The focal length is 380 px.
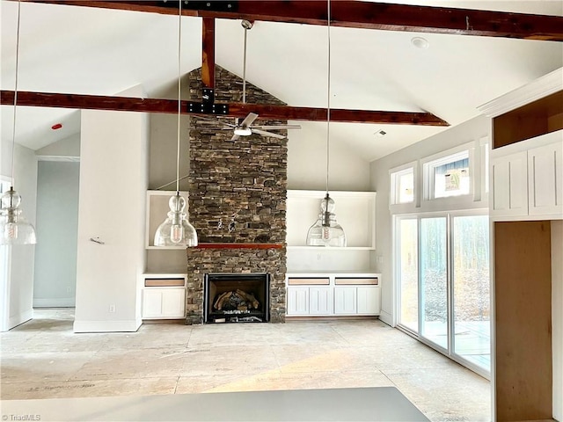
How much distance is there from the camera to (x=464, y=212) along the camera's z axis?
4.73m

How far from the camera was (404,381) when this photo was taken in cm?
414

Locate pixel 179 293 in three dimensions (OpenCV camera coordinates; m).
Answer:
(-1.79, 1.45, 6.75)

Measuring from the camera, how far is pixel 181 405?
1.56 metres

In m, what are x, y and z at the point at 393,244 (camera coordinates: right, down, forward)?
(1.96, 0.59, 6.68)

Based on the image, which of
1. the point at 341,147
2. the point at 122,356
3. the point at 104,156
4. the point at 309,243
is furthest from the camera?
the point at 341,147

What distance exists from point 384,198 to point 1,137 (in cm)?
624

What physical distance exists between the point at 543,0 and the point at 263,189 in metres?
4.80

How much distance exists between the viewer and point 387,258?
22.7 feet

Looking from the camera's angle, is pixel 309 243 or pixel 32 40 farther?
pixel 32 40

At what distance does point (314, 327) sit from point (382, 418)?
522cm

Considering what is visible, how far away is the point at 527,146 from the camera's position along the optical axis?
9.81ft

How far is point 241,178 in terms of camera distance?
6.92 metres

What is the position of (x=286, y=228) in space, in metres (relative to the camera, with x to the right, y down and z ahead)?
(0.09, 0.32, 7.23)

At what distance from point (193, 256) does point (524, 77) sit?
17.6 feet

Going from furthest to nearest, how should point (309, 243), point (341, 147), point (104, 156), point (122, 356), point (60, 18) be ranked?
1. point (341, 147)
2. point (104, 156)
3. point (122, 356)
4. point (60, 18)
5. point (309, 243)

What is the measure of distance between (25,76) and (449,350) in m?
6.40

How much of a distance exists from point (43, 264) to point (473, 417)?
26.8 ft

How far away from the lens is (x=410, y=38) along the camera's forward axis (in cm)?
386

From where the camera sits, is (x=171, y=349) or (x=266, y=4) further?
(x=171, y=349)

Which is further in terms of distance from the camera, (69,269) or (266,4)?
(69,269)

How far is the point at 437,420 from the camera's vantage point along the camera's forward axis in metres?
3.31

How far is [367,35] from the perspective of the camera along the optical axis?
13.5 feet
